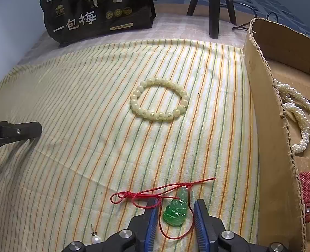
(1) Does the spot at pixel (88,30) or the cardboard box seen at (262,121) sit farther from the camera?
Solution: the spot at pixel (88,30)
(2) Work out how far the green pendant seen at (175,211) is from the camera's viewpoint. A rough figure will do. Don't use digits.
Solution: one hundred eight millimetres
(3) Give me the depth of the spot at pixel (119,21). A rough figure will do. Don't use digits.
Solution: two hundred eighty-three millimetres
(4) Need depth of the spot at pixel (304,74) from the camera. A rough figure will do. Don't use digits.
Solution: one hundred seventy-five millimetres
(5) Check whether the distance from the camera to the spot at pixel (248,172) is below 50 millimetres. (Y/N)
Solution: N
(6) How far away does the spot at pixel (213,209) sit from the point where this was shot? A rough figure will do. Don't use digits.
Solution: one hundred six millimetres
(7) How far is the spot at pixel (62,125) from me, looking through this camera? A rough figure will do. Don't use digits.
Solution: one hundred seventy-seven millimetres
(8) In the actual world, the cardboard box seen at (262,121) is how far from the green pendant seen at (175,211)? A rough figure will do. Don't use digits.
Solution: ninety-nine millimetres
